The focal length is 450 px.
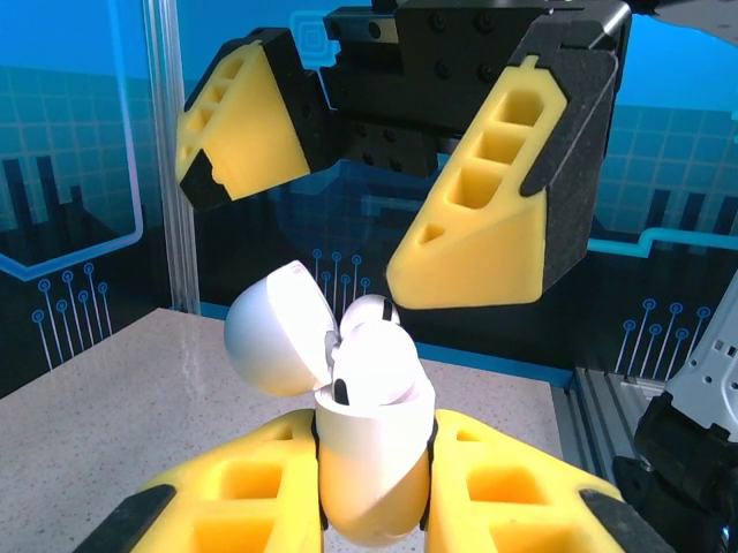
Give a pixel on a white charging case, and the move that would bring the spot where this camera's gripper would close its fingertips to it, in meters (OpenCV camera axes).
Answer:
(369, 474), offset (-0.001, -0.002, -0.020)

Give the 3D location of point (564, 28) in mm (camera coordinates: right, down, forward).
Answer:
(47, -60, 107)

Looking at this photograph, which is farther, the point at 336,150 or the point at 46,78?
the point at 46,78

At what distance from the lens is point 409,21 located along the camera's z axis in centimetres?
14.6

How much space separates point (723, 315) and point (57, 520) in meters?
0.620

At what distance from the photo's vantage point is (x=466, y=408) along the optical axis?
0.614 m

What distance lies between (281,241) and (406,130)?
25.69 inches

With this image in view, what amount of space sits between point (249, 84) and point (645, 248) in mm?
658

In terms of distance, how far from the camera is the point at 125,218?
733 millimetres

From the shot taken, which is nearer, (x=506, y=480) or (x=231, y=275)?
(x=506, y=480)

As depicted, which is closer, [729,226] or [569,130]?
[569,130]

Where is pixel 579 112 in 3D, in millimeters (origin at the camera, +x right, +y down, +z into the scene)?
(45, -35, 96)

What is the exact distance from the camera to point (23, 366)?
600 millimetres

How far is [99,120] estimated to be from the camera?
0.659 metres

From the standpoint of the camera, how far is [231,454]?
74mm

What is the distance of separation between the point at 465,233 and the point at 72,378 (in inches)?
27.62

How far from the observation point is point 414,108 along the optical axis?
0.570ft

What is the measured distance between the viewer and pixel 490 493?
0.231ft
